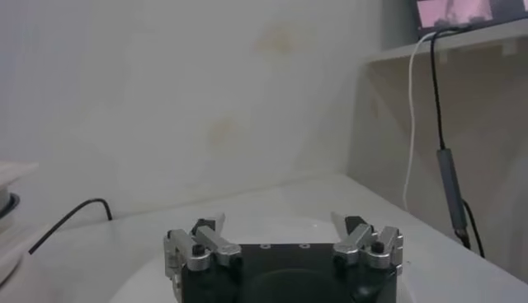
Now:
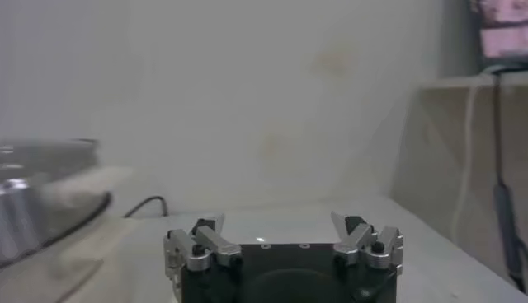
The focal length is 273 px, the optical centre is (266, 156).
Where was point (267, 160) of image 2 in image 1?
[217, 148]
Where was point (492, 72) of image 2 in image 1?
[429, 39]
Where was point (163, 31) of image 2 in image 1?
[79, 9]
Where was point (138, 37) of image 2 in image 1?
[47, 16]
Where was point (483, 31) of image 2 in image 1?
[418, 3]
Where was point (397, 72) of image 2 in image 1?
[341, 46]
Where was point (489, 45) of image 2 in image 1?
[424, 15]
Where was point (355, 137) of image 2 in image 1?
[306, 115]
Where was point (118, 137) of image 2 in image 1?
[39, 137]
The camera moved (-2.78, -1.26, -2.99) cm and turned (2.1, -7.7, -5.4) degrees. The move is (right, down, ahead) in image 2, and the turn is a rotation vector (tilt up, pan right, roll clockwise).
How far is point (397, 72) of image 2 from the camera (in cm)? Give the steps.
Match in image 1: (341, 46)
Lens distortion: small
With the camera's turn undone = (341, 46) rotated by (-2.1, 7.7, 5.4) degrees = (391, 62)
Parallax in y = 62 - 72 = -10 px
Pixels from centre = 62 - 156 = -94 px
Depth = (focal length * move down - pixels from centre * move ahead) / parallax = (273 * (-1.26) - (-94) * (-2.99)) / (-10) = (-343.98 - 281.06) / (-10) = -625.04 / (-10) = 62.5 cm
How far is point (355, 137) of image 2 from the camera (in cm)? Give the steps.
Match in image 1: (306, 115)
Lens distortion: small
With the camera's turn undone = (306, 115) rotated by (-2.1, 7.7, 5.4) degrees = (347, 130)
Parallax in x = 347 - 355 = -8 px, too small to triangulate
Depth ≈ 64.3 cm
